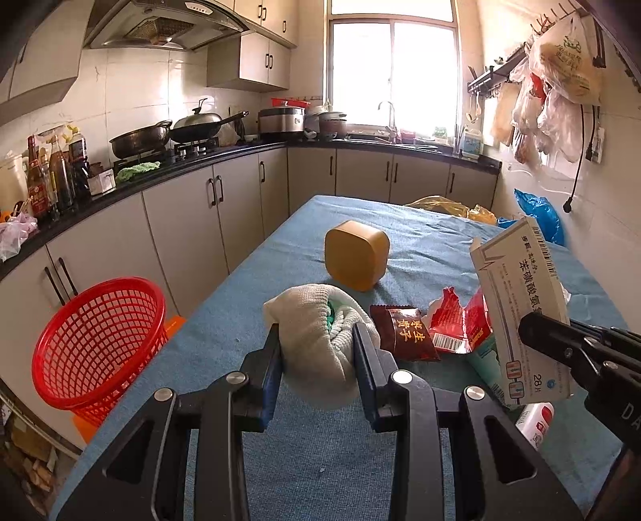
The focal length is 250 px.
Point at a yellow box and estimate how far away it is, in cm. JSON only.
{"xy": [357, 261], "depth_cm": 24.8}
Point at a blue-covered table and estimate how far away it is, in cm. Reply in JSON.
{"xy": [321, 461], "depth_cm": 11.5}
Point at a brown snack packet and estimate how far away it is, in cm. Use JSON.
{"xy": [405, 335], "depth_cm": 17.1}
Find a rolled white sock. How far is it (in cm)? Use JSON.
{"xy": [317, 361], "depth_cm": 9.4}
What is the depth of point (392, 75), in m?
1.526
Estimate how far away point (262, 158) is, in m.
1.325
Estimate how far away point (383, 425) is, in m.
0.065
